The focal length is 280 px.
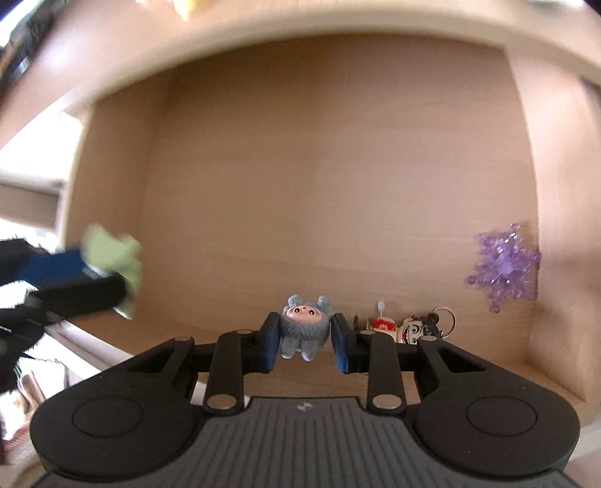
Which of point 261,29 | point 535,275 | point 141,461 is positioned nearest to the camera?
point 141,461

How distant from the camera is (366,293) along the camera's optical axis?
0.653 feet

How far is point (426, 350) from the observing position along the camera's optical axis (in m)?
0.081

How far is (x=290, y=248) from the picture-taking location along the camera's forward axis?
0.723 feet

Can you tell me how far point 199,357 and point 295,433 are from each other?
5.2 centimetres

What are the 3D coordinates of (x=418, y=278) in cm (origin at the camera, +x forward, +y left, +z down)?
(18.7, -8.0, 1.1)

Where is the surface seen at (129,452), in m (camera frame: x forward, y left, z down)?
(0.035, 0.033, 0.036)

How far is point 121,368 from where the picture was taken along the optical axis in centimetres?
6.4

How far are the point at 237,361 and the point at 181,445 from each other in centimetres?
3.8

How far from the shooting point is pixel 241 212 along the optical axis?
237mm

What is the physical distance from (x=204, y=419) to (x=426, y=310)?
0.172 meters

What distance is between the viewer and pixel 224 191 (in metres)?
0.244

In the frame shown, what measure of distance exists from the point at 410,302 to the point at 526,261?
100mm

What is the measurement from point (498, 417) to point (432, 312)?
0.148 meters

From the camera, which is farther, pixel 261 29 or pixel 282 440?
pixel 261 29

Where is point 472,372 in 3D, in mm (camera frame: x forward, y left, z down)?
(62, -45, 30)

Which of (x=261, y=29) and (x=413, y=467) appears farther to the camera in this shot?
(x=261, y=29)

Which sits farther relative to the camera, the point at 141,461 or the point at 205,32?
the point at 205,32

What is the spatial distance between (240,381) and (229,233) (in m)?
0.190

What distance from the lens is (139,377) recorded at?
0.059 m

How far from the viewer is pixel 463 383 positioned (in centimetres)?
5.8

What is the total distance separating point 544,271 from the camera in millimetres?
156

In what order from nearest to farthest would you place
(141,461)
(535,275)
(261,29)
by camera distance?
1. (141,461)
2. (261,29)
3. (535,275)
